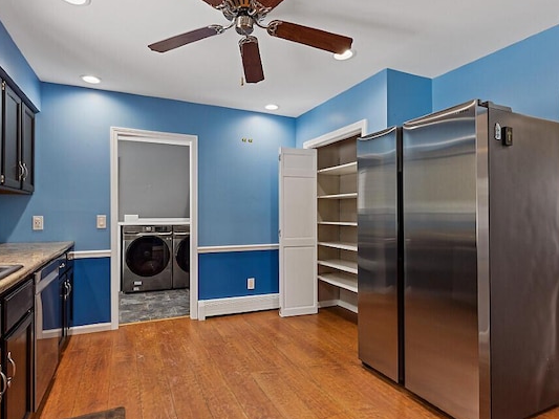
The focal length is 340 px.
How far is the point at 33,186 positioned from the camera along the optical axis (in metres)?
3.01

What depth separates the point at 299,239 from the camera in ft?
12.8

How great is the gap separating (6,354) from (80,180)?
2214mm

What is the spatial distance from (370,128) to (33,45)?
2.80 meters

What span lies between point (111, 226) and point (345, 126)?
2.58m

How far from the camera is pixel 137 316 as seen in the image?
12.4 ft

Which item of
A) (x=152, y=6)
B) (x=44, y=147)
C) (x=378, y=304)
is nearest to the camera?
(x=152, y=6)

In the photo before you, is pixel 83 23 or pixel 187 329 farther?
pixel 187 329

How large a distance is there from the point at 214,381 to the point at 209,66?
2.49m

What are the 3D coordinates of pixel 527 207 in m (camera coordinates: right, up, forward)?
(1.41, 0.01, 2.02)

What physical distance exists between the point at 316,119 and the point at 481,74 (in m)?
1.67

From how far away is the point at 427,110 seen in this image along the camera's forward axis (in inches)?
126

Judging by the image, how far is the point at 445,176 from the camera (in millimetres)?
1993

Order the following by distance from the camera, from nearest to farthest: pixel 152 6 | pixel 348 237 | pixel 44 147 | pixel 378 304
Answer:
pixel 152 6
pixel 378 304
pixel 44 147
pixel 348 237

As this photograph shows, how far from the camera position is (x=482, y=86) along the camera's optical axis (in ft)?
9.11

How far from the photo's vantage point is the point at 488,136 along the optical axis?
1837mm

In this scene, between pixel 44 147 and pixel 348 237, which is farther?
pixel 348 237

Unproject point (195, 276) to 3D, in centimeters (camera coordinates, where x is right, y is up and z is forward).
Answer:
(-95, -75, 375)

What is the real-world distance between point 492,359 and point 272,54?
8.18ft

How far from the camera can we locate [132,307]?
412cm

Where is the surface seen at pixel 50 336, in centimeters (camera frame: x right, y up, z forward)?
(-152, -85, 216)

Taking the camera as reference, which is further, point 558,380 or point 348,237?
point 348,237

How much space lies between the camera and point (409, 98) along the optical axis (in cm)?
309
